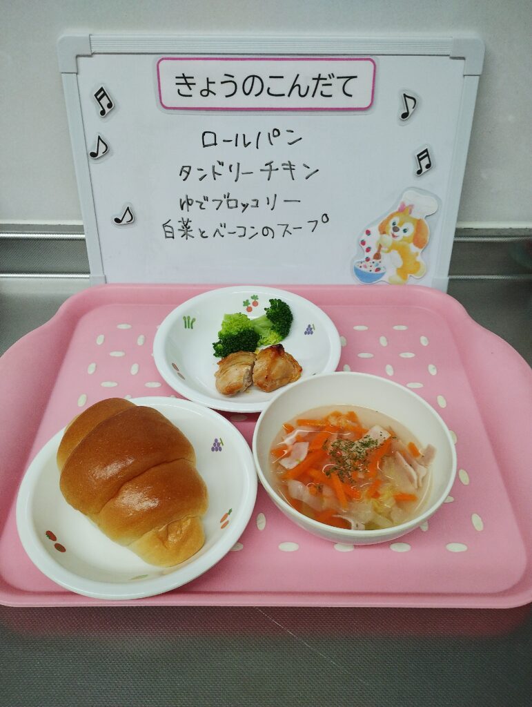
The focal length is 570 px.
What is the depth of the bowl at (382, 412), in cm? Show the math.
Edge pixels: (252, 456), (456, 456)
Actual span ≈ 15.7 cm
Span in the image = 456 − 252 = 204 px
Depth = focal length × actual span / span in the image = 570 × 15.7 / 204 = 43.9 cm
